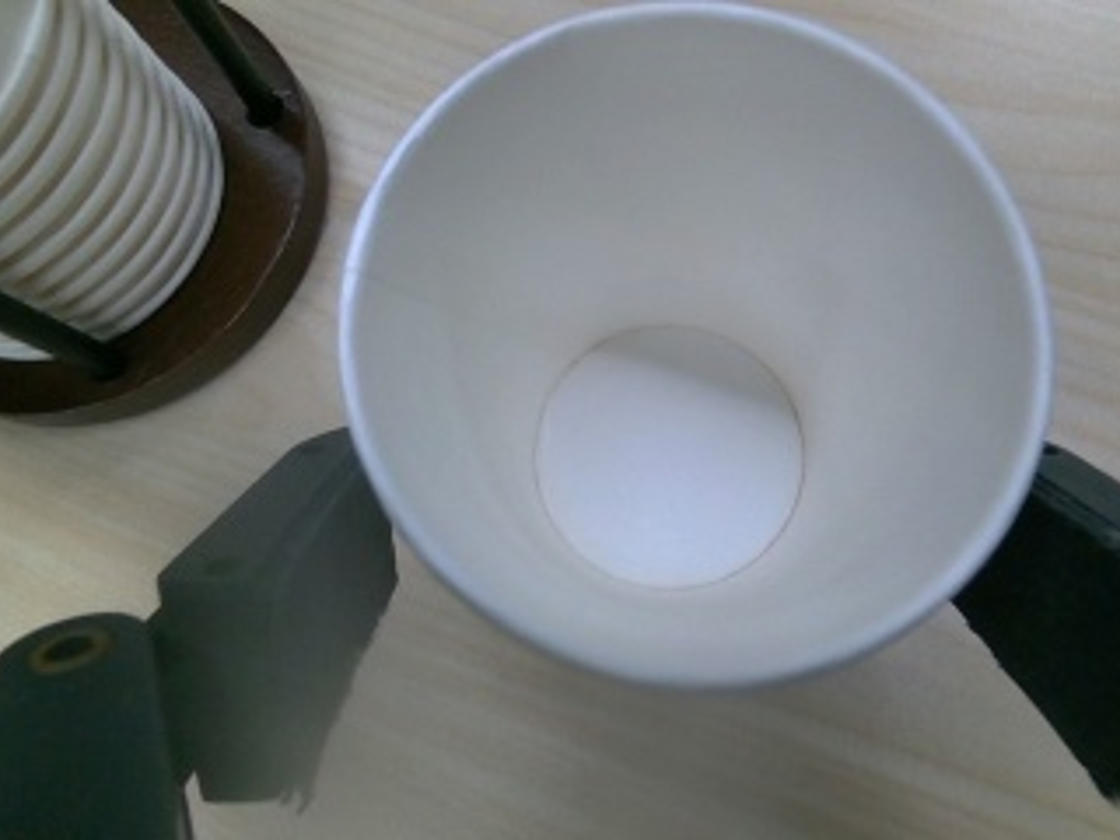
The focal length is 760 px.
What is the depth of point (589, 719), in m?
0.14
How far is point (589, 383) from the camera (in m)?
0.15
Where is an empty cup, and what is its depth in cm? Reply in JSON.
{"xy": [677, 334], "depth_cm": 15.5}
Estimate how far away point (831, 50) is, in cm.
8.8
